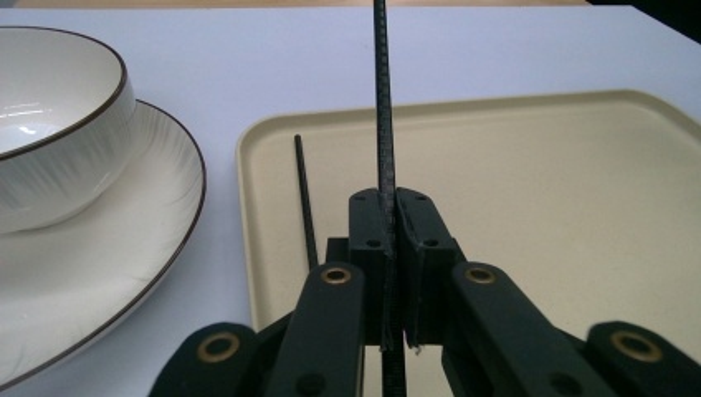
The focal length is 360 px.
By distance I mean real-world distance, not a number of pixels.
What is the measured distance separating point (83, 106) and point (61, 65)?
0.022 meters

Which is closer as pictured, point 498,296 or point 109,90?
point 498,296

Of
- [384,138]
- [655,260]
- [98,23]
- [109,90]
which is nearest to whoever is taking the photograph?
[384,138]

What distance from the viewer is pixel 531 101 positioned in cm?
30.6

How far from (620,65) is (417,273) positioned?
0.455 m

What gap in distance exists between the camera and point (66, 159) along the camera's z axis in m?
0.142

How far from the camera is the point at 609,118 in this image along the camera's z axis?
31.4 centimetres

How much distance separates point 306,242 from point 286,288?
0.096 ft

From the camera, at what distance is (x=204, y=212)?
207mm

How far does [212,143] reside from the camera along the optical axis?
0.803 ft

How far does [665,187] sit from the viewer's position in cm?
25.9

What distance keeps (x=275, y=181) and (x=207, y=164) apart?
4.7 centimetres

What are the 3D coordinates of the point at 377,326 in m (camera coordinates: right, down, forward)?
(0.006, 0.028, 0.080)

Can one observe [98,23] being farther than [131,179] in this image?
Yes

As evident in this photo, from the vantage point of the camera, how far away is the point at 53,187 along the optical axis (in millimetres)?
144

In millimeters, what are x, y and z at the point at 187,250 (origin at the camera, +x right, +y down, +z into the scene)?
(-86, 27, 189)

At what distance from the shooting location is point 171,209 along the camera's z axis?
19.3cm

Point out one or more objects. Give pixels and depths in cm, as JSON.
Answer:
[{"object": "beige tray", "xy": [538, 205], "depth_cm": 23.5}]
